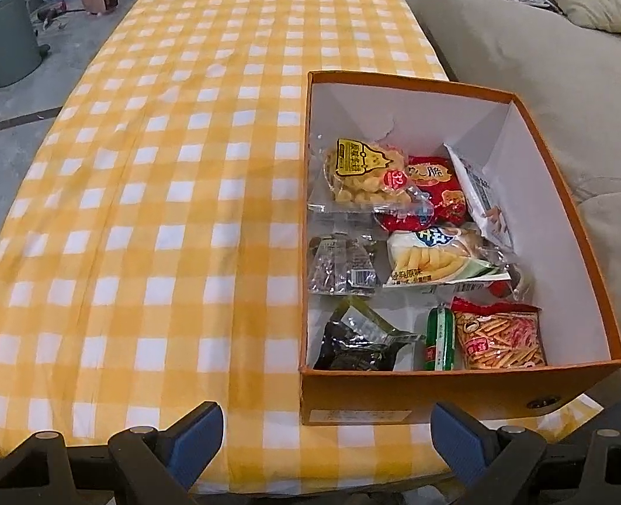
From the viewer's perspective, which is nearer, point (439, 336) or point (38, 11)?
point (439, 336)

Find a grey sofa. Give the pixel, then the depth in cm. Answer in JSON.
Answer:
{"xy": [586, 109], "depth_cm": 61.4}

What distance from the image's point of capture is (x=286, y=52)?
625mm

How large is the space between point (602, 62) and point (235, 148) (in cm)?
80.2

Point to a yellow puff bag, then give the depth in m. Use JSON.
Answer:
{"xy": [361, 172], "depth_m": 0.376}

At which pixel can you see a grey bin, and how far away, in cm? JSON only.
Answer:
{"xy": [3, 34], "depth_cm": 122.3}

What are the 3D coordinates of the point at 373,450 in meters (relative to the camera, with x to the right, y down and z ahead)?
(0.047, 0.146, 0.299)

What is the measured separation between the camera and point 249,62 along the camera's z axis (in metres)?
0.61

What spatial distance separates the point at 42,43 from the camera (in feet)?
5.20

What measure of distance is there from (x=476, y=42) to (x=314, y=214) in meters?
0.73

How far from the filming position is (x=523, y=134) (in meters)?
0.38

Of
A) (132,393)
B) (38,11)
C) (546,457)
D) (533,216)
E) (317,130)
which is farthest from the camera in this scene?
(38,11)

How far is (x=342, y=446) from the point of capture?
0.30 m

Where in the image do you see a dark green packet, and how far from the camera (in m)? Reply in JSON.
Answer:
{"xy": [354, 345], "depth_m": 0.332}

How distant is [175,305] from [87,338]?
0.286 ft

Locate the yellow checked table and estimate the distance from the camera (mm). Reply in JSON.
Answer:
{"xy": [184, 196], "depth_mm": 442}

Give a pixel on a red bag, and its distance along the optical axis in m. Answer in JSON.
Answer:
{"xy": [434, 186], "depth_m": 0.416}

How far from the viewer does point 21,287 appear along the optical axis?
1.225ft

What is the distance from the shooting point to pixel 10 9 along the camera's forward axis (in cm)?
117.8

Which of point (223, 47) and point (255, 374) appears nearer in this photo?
point (255, 374)

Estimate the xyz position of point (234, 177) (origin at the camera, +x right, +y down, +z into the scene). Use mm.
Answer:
(-81, -81, 458)

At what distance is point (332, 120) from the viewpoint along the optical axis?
43.1 cm

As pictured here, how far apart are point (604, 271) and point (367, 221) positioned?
351 mm
